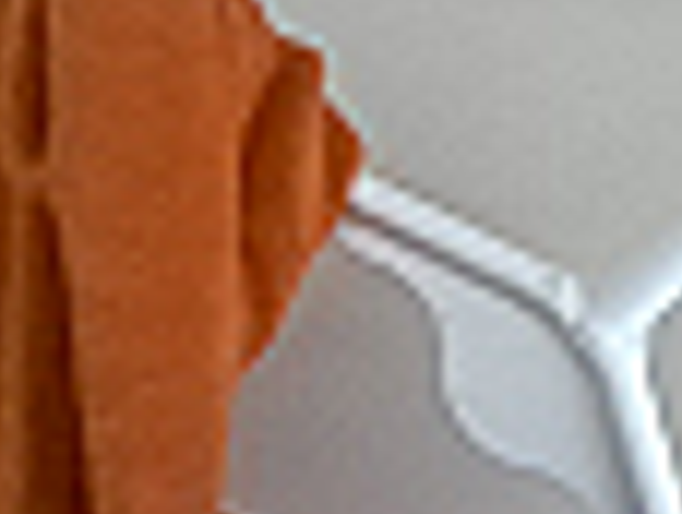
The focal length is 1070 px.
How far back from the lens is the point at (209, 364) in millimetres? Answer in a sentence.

The distance from the camera to the point at (209, 364) is 135mm.

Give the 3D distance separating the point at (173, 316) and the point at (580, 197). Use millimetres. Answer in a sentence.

The straight-line distance between the point at (173, 316) and the point at (580, 197) is 124mm.

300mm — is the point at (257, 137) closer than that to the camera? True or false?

true

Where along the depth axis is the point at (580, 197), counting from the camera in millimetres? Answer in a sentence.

The image puts the point at (580, 197) at a depth of 232mm.

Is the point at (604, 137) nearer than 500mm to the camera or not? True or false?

true

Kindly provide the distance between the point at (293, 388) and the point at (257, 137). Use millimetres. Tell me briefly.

Straight-line distance, the point at (293, 388) to the point at (257, 137): 109mm.

